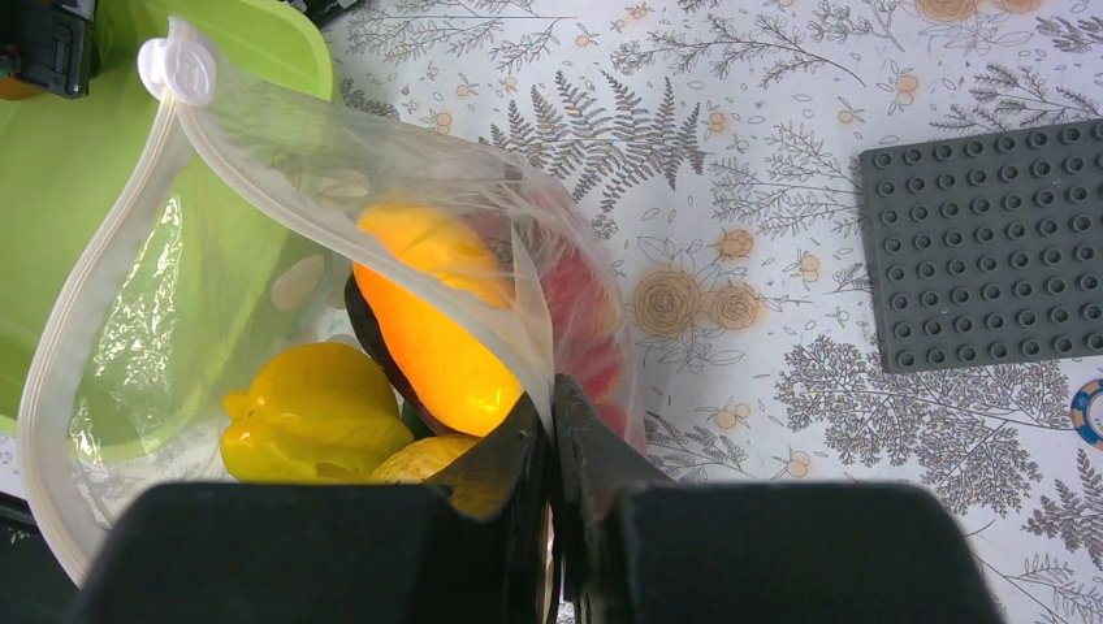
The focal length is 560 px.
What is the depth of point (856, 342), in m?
0.33
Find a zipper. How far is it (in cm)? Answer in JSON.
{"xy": [81, 267], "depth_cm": 15.4}
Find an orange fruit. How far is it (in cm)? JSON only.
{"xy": [429, 325], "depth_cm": 20.7}
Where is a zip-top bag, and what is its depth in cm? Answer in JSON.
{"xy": [145, 299], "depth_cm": 17.0}
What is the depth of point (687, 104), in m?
0.36
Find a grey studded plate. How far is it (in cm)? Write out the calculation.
Pixel: (989, 246)
Opposite edges: (978, 136), (1000, 363)
Size in pixels = √((1000 − 978)² + (363 − 136)²) = 228 px
Real size ≈ 12.5 cm
Depth = focal length × real size / size in pixels = 560 × 12.5 / 228 = 30.7 cm
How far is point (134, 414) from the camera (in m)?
0.18
